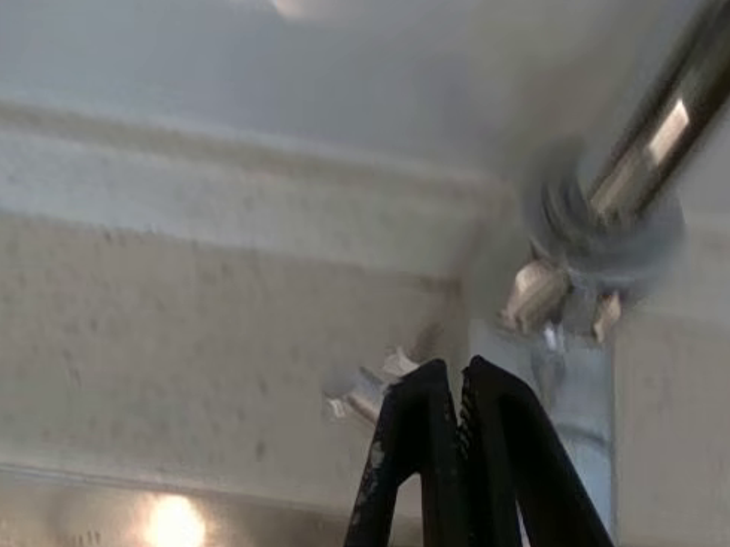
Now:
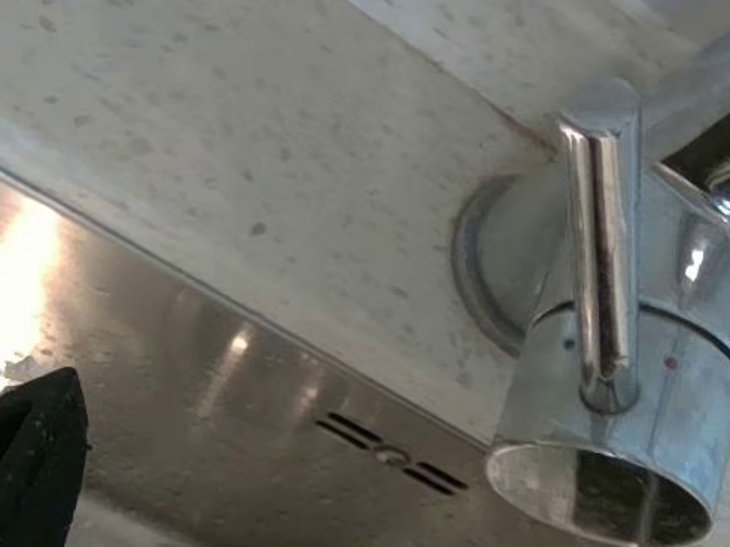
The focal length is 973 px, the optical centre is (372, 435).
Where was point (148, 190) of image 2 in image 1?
[178, 451]
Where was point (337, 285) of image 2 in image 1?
[334, 462]
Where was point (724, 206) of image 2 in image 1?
[549, 334]
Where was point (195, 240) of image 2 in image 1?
[222, 472]
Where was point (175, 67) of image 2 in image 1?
[169, 359]
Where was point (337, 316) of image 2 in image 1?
[342, 484]
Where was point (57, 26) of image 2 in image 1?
[83, 367]
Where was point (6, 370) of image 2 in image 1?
out of view
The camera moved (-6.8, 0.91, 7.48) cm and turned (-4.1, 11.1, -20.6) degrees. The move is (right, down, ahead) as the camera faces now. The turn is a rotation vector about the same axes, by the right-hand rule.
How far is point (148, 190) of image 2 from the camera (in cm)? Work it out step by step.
In image 1: (178, 451)
Lens distortion: small
With the camera's turn undone = (178, 451) rotated by (4.1, -11.1, 20.6) degrees = (-5, 273)
Parallax in x = -5 - 148 = -153 px
Pixels from centre = -5 - 372 = -377 px
Depth = (focal length * move right - pixels from centre * move ahead) / parallax = (973 * (-6.8) - (-377) * 7.48) / (-153) = (-6616.4 - (-2819.96)) / (-153) = -3796.44 / (-153) = 24.8 cm
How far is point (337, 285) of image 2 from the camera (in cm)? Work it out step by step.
In image 1: (334, 462)
Lens distortion: small
With the camera's turn undone = (334, 462) rotated by (4.1, -11.1, 20.6) degrees = (151, 344)
Parallax in x = 151 - 337 = -186 px
Pixels from centre = 151 - 372 = -221 px
Depth = (focal length * move right - pixels from centre * move ahead) / parallax = (973 * (-6.8) - (-221) * 7.48) / (-186) = (-6616.4 - (-1653.08)) / (-186) = -4963.32 / (-186) = 26.7 cm
